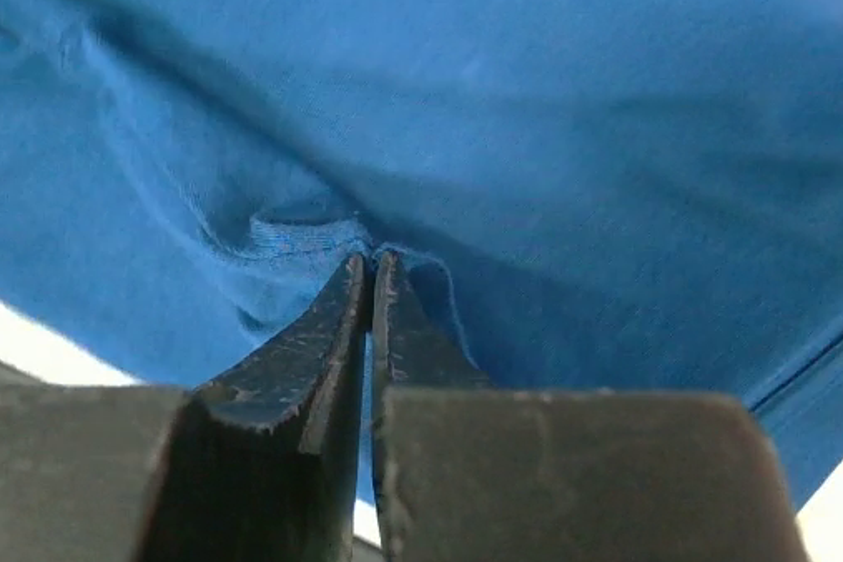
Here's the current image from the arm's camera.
The lateral move that lines the hand up with the cloth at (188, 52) is 48 mm left.
In the gripper's forward direction, the gap from the tips to the cloth measures 53 mm.
